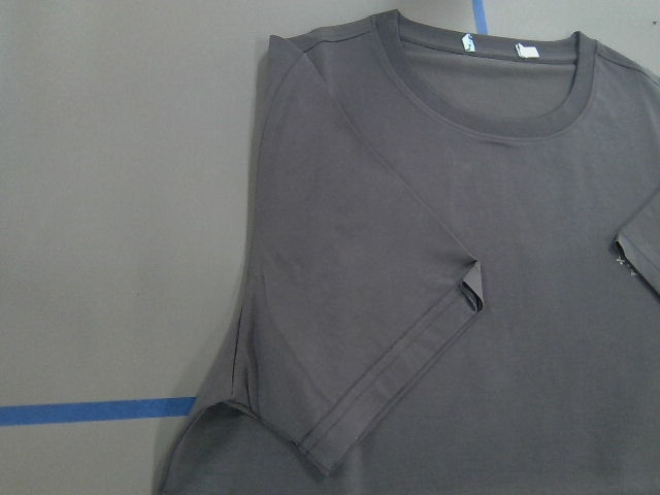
The small pale logo at (620, 260) is how far from the camera? Reply in plain English.
=> I'd estimate 14.1 inches.
The surface at (152, 237) is how far from the camera? Reply in plain English.
=> I'd estimate 11.8 inches.
The surface at (447, 15) is how far from the camera? Reply in plain English.
=> I'd estimate 15.9 inches.
The surface at (587, 318) is how far from the camera? Reply in plain English.
=> I'd estimate 13.3 inches.
